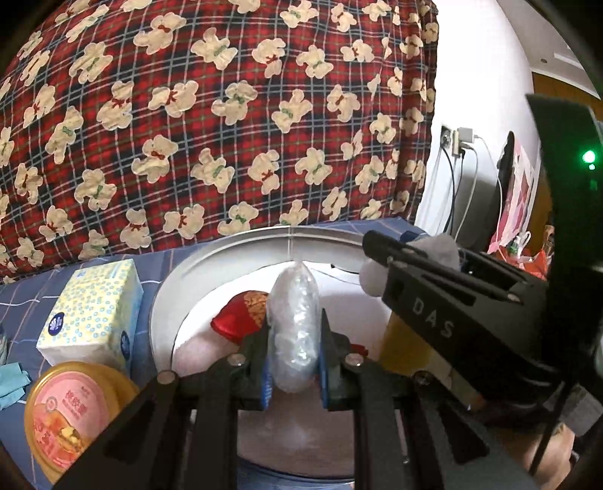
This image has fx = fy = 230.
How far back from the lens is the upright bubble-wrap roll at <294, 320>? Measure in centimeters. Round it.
9
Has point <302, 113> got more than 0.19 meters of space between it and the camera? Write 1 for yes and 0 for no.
1
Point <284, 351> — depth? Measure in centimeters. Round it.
9
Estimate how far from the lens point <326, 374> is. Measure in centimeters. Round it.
7
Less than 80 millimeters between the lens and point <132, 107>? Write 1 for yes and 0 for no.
0
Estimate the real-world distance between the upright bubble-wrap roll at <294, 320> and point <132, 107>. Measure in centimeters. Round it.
35
